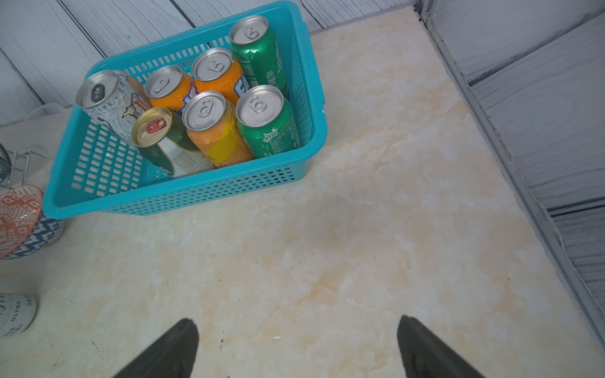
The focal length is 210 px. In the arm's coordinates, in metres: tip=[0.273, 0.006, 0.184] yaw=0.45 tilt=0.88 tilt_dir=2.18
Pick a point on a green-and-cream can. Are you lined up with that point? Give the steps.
Green-and-cream can: at (164, 144)
Where the gripper would land if lowered vertically: (325, 307)
Gap right in the image ≈ -0.171 m
Gap up in the image ≈ 0.159 m
Image right, in the arm's axes = (cos(yaw), sin(yaw)) = (cos(0.45), sin(0.45)) = (0.900, 0.435)
Image up, in the arm's axes = (-sin(yaw), cos(yaw)) = (-0.435, 0.900)
Move = gap right × image right + gap up × image up = -0.171 × (0.900, 0.435) + 0.159 × (-0.435, 0.900) = (-0.223, 0.069) m
New position = tip + move = (0.273, 0.006) + (-0.223, 0.069) = (0.050, 0.075) m
Length of the move = √((-0.223)² + 0.069²) = 0.233 m
Lined up (within 0.02 m)? 0.233 ≥ 0.02, so no
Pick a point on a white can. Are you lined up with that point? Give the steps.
White can: at (105, 98)
Where the gripper would land if lowered vertically: (325, 307)
Gap right in the image ≈ -0.226 m
Gap up in the image ≈ 0.197 m
Image right, in the arm's axes = (cos(yaw), sin(yaw)) = (cos(0.45), sin(0.45)) = (0.900, 0.435)
Image up, in the arm's axes = (-sin(yaw), cos(yaw)) = (-0.435, 0.900)
Move = gap right × image right + gap up × image up = -0.226 × (0.900, 0.435) + 0.197 × (-0.435, 0.900) = (-0.289, 0.079) m
New position = tip + move = (0.273, 0.006) + (-0.289, 0.079) = (-0.016, 0.085) m
Length of the move = √((-0.289)² + 0.079²) = 0.300 m
Lined up (within 0.02 m)? 0.300 ≥ 0.02, so no
